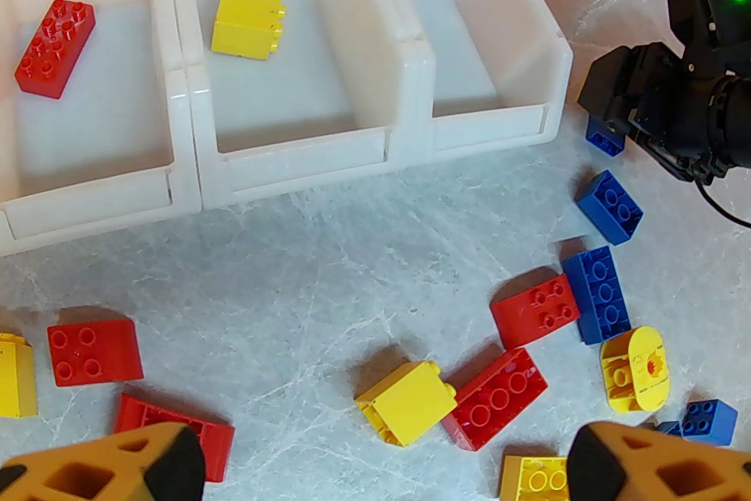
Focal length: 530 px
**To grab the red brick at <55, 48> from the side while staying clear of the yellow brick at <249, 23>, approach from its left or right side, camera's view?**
left

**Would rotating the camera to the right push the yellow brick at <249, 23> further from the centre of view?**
yes

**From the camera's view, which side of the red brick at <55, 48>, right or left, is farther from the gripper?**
left

